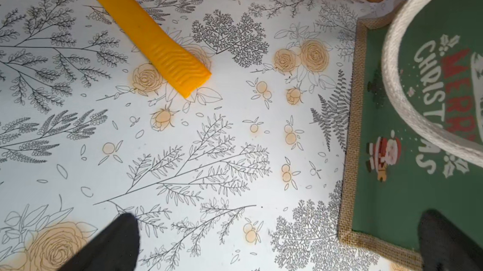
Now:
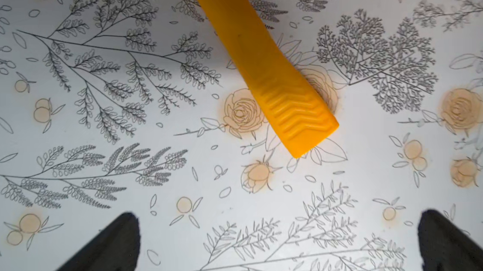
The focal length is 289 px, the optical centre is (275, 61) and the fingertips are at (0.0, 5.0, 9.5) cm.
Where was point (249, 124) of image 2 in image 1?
[152, 85]
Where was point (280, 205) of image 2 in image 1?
[181, 135]
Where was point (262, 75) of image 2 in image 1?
[157, 50]
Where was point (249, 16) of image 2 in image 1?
[144, 17]
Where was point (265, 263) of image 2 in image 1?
[175, 177]
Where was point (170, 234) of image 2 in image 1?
[99, 172]
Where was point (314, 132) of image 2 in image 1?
[196, 78]
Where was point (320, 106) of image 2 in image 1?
[198, 64]
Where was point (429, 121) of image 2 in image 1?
[268, 69]
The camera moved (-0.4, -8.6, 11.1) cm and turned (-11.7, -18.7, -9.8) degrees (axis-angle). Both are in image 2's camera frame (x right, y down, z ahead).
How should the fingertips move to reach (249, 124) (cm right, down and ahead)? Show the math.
In image 1: (152, 85)
Lens distortion: small
With the camera's turn undone = (152, 85) rotated by (11.7, 18.7, 9.8) degrees = (255, 14)
Shift in y = 14 − 124 = -110 px
Pixels from centre = 14 − 61 = -47 px
Depth = (focal length × move down − pixels from centre × move ahead) / shift = (289 × (-8.6) − (-47) × 11.1) / (-110) = (-2485.4 − (-521.7)) / (-110) = -1963.7 / (-110) = 17.9 cm
Right of the camera ≈ -1.6 cm
Down from the camera ≈ 3.7 cm
Offset = (right, down, depth) − fingertips = (-1.6, 3.7, 17.9) − (0.0, 5.0, 9.5) = (-1.6, -1.3, 8.4) cm
If I closed now, would that point be between the fingertips? no
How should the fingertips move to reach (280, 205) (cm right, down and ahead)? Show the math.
In image 1: (181, 135)
Lens distortion: small
With the camera's turn undone = (181, 135) rotated by (11.7, 18.7, 9.8) degrees = (274, 64)
Shift in y = 64 − 205 = -141 px
Pixels from centre = 64 − 61 = 3 px
Depth = (focal length × move down − pixels from centre × move ahead) / shift = (289 × (-8.6) − 3 × 11.1) / (-141) = (-2485.4 − 33.3) / (-141) = -2518.7 / (-141) = 17.9 cm
Right of the camera ≈ 0.3 cm
Down from the camera ≈ 8.4 cm
Offset = (right, down, depth) − fingertips = (0.3, 8.4, 17.9) − (0.0, 5.0, 9.5) = (0.3, 3.4, 8.4) cm
If I closed now, would that point be between the fingertips? no
